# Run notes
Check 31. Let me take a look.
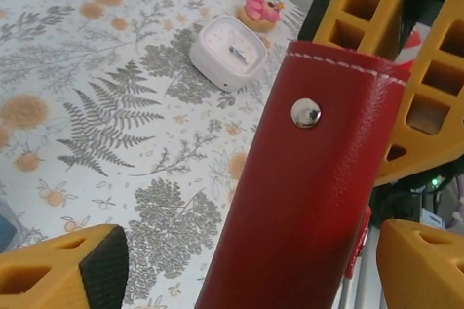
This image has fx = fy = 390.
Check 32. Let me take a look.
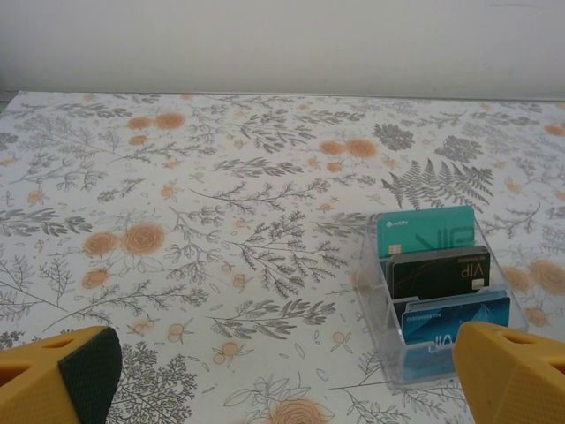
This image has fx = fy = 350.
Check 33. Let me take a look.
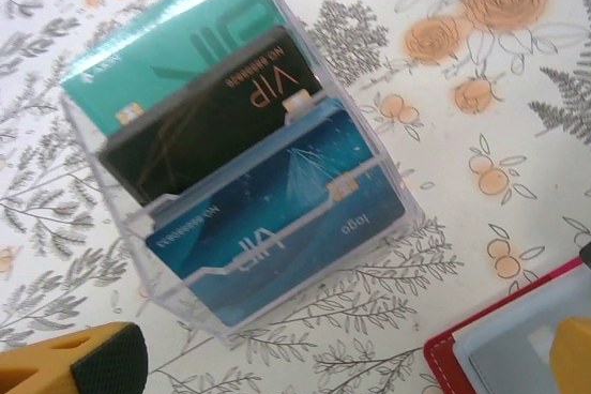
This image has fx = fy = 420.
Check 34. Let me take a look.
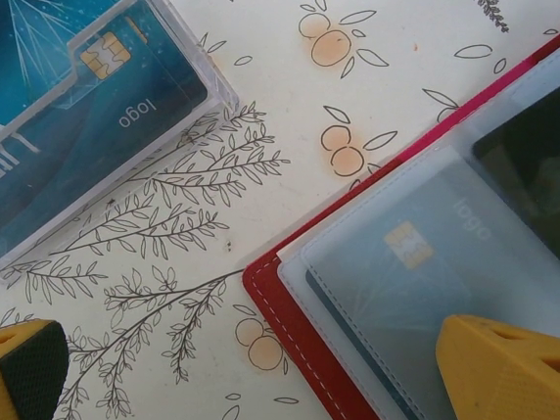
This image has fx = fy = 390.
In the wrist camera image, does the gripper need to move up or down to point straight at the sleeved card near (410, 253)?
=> up
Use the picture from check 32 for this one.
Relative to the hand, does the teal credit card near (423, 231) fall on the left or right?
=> right
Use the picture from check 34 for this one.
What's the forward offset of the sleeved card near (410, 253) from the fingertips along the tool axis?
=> 0.6 inches
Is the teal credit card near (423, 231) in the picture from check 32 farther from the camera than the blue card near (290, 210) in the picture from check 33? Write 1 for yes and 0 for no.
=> 1
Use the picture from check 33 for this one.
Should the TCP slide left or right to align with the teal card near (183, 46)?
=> left
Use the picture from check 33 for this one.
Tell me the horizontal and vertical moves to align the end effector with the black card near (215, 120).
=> 2.0 inches left, then 0.9 inches up
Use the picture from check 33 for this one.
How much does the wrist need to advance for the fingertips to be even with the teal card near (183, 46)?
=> 4.4 inches
